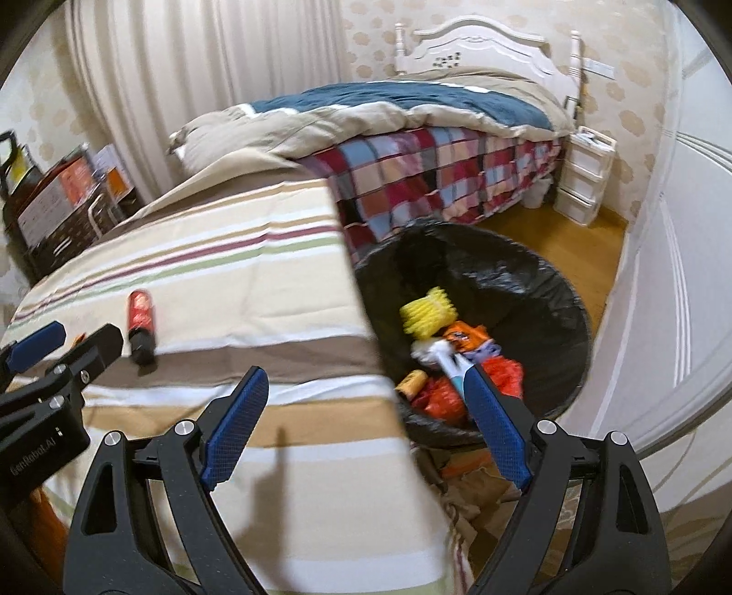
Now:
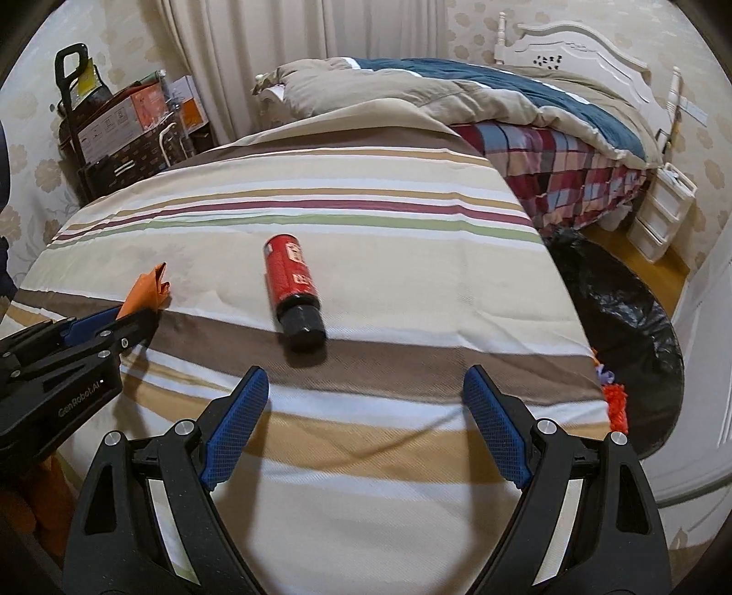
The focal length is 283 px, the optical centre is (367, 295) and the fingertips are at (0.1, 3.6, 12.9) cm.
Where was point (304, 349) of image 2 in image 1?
[145, 364]
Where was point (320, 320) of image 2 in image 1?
[148, 343]
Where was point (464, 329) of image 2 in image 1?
[234, 332]
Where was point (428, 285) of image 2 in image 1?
[222, 305]
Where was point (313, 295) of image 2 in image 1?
[142, 328]
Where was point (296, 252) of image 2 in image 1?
[141, 301]
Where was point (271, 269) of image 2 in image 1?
[129, 315]
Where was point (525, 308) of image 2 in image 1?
[295, 305]
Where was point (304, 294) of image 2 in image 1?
[136, 328]
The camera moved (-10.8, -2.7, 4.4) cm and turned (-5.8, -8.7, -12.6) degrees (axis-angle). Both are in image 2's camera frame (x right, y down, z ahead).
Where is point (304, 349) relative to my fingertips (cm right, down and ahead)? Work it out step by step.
Same point in image 1: (145, 364)
Lens distortion: too large to triangulate
Depth ≈ 13.2 cm
Right of the camera = (x - centre x) * depth / focal length = (304 - 367) * 13.2 / 283 = -2.9 cm
Down from the camera = (y - centre y) * depth / focal length = (349 - 295) * 13.2 / 283 = 2.5 cm
Offset = (right, down, depth) - fingertips = (-2.9, 2.5, 13.2) - (0.1, 3.6, 12.9) = (-3.0, -1.1, 0.3) cm
If I closed now, would that point be between the fingertips? maybe
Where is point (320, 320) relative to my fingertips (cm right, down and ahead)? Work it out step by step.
Same point in image 1: (148, 343)
Lens distortion: too large to triangulate
Depth ≈ 12.8 cm
Right of the camera = (x - centre x) * depth / focal length = (320 - 367) * 12.8 / 283 = -2.1 cm
Down from the camera = (y - centre y) * depth / focal length = (320 - 295) * 12.8 / 283 = 1.1 cm
Offset = (right, down, depth) - fingertips = (-2.1, 1.1, 12.8) - (0.1, 3.6, 12.9) = (-2.2, -2.5, -0.1) cm
If I closed now, would that point be between the fingertips? no
